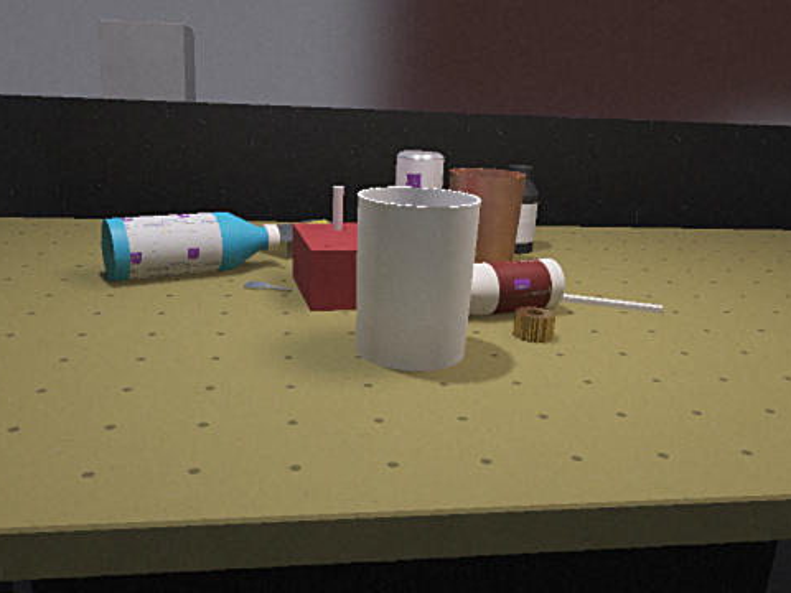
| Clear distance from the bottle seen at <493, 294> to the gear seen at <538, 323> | 0.027 m |
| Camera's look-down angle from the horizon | 17 deg |
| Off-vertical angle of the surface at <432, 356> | 2 deg |
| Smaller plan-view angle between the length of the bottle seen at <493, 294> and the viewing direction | 64 deg |
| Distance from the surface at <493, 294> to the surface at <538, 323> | 0.061 m |
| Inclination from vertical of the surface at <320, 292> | 0 deg |
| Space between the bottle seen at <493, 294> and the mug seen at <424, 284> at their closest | 0.012 m |
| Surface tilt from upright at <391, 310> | 1 deg |
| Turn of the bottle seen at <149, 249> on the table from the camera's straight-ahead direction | 57 deg |
